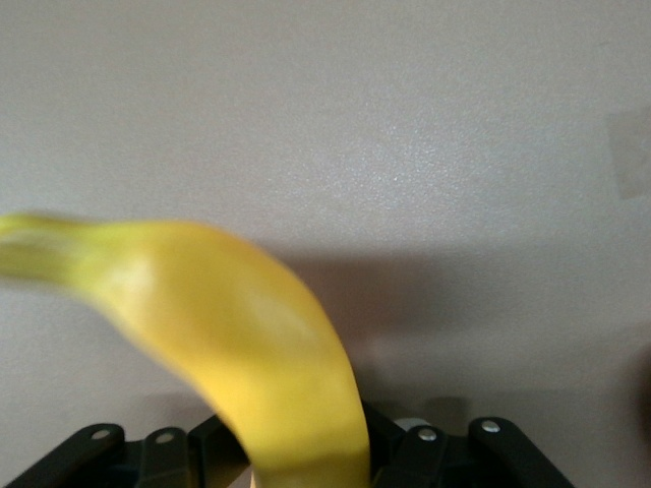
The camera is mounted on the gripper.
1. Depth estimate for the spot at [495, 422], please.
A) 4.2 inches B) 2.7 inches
A
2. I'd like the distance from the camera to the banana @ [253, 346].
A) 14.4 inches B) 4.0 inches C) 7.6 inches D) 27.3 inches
B
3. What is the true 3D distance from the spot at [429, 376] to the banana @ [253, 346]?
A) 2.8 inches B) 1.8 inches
A
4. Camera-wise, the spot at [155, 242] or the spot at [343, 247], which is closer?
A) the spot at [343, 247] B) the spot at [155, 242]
B
